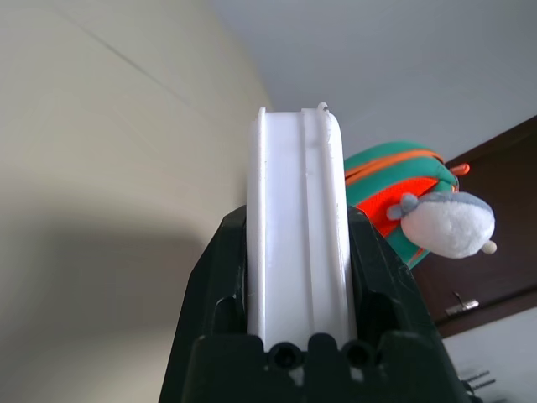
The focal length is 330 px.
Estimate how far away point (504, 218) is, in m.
1.939
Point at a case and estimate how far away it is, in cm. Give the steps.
Location: (298, 235)
Edge pixels: (247, 230), (347, 223)
Size in the image = sqrt((347 - 247)^2 + (230 - 223)^2) = 100 px
Real size: about 2.8 cm
Distance from the camera = focal length * real size / size in the image = 330 * 2.8 / 100 = 9.2 cm
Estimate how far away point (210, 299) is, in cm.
7.7
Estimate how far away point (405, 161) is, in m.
0.388
